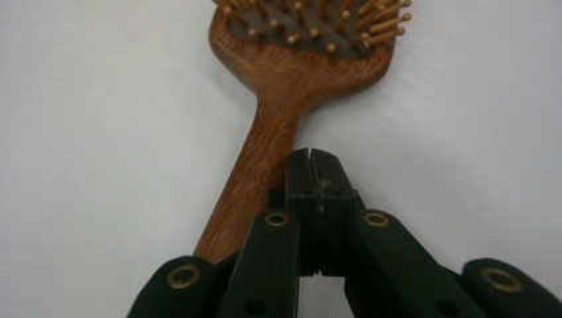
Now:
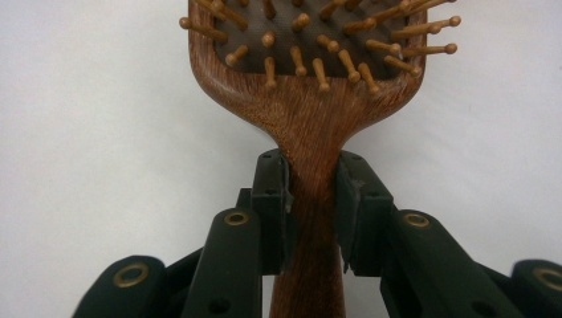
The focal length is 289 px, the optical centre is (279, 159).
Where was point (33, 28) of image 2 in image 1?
out of view
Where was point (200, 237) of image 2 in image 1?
[123, 120]
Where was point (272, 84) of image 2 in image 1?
moved
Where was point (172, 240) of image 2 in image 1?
[94, 118]
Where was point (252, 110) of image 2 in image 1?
moved
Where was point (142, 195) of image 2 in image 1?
[77, 73]
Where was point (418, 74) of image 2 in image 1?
moved
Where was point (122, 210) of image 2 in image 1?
[53, 83]
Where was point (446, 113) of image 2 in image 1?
[425, 41]
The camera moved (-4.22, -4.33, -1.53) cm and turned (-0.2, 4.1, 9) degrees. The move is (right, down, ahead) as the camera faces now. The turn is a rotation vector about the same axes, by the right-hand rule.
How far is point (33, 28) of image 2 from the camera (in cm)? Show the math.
Match in image 1: out of view, so can't triangulate
Estimated depth ≈ 18.2 cm
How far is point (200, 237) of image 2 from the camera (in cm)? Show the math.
Match in image 1: (123, 120)
Lens distortion: small
Without the rotation = (123, 120) rotated by (0.2, -4.1, -9) degrees = (91, 145)
Disparity in x = 91 - 200 = -109 px
Pixels from centre = 91 - 279 = -188 px
Depth = (focal length × move right - pixels from centre × move ahead) / disparity = (289 × (-4.22) - (-188) × (-1.53)) / (-109) = (-1219.58 - 287.64) / (-109) = -1507.22 / (-109) = 13.8 cm
